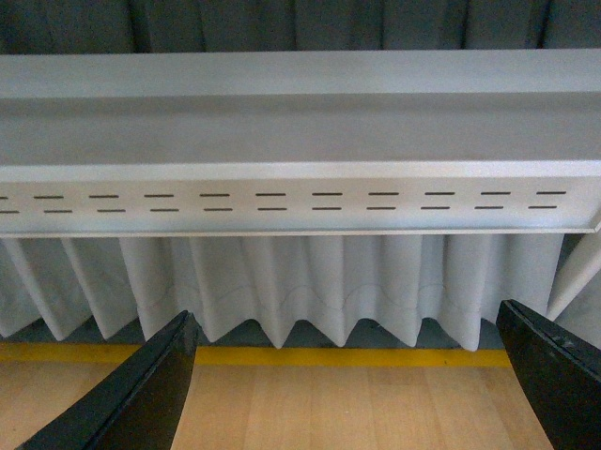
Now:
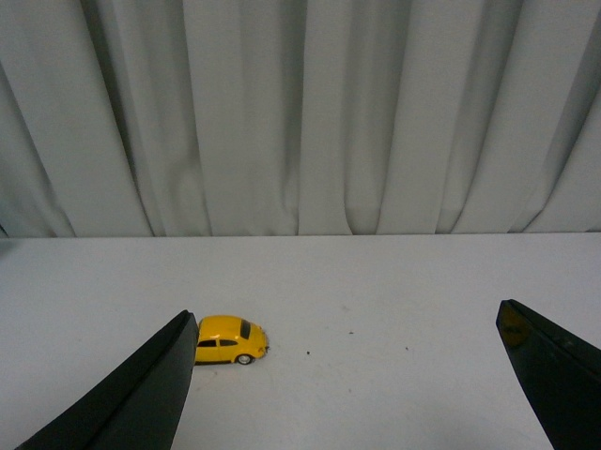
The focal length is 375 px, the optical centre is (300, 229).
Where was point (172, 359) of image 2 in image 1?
on the gripper
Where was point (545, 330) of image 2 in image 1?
on the gripper
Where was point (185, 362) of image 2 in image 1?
on the gripper
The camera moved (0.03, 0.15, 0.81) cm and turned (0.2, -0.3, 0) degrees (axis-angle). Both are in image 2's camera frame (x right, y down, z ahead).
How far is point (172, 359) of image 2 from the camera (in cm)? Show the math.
Same point in image 1: it moves with the camera, so can't triangulate
Estimated depth ~ 8.8 cm
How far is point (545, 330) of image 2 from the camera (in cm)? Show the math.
Same point in image 1: it moves with the camera, so can't triangulate
Estimated depth ~ 8.2 cm
